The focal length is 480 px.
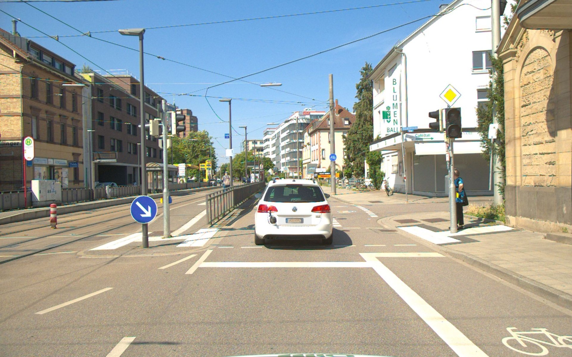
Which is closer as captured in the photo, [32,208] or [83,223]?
[83,223]

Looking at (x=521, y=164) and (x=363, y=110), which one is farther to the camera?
(x=363, y=110)

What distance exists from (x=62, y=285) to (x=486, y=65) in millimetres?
13597

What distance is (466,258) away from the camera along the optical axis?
894 centimetres

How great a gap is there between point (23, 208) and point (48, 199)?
1.96m

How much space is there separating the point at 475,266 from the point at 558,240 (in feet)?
8.47

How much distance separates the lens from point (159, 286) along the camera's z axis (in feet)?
22.5

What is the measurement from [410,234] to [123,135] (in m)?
65.8

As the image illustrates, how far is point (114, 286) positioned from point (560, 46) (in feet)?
32.9

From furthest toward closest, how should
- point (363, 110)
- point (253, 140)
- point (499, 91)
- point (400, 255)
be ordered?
point (363, 110) > point (253, 140) > point (499, 91) > point (400, 255)

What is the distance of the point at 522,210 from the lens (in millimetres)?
12103

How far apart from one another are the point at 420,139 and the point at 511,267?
1864cm

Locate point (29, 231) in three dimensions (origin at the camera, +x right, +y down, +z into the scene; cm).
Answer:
(-907, 187, 1675)

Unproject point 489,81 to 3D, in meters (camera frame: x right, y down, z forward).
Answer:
(6.45, -2.91, 15.61)

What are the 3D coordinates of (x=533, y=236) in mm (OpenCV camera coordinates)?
(5268, 1252, 10457)

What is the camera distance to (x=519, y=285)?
6803 mm

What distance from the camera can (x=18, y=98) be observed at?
43.9 m

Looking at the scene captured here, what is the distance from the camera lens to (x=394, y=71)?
35.0 m

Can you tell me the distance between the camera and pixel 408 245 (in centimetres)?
1071

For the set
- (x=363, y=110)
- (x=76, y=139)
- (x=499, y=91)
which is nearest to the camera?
(x=499, y=91)

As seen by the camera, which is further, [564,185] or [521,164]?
[521,164]

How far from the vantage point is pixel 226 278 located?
23.8 ft

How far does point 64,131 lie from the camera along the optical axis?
2042 inches
